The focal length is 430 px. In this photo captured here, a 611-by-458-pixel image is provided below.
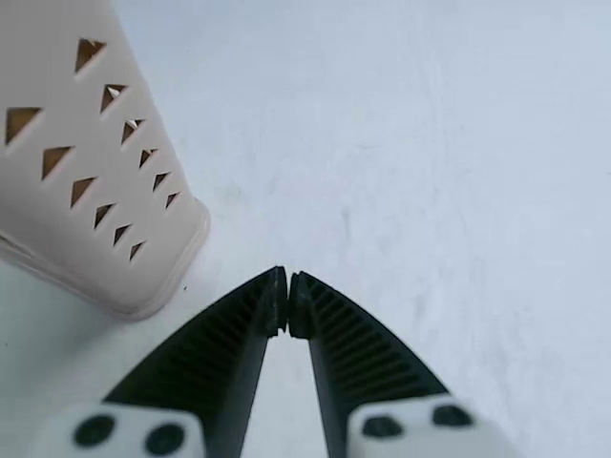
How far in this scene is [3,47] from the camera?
0.303 ft

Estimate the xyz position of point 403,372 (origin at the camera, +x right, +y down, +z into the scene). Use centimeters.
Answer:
(1.9, 3.1, 9.3)

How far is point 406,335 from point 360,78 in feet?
0.58

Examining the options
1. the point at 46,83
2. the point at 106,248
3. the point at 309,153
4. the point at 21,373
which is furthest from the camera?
the point at 309,153

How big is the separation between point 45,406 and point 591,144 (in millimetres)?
331

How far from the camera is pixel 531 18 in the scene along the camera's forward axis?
32.8cm

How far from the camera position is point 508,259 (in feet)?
0.76

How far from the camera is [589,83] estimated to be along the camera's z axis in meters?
0.29

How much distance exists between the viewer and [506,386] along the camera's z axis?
20.0 centimetres

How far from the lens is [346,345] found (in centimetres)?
10.3

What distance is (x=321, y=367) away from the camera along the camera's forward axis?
0.10 m

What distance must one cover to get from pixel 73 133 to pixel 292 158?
15.2 centimetres

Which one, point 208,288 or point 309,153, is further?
point 309,153

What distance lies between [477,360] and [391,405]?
142 millimetres

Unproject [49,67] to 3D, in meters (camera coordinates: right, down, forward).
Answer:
(-0.065, -0.040, 0.106)

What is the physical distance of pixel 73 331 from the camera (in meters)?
0.21

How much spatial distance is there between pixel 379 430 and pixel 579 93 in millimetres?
300

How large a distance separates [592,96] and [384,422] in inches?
11.82

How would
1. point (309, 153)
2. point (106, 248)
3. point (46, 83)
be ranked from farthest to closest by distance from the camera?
point (309, 153)
point (106, 248)
point (46, 83)

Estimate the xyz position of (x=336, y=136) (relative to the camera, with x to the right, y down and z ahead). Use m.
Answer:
(0.014, -0.058, 0.271)

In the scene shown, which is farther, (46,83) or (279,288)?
(279,288)

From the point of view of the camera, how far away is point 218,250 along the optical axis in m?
0.23

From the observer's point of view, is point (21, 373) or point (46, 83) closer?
point (46, 83)
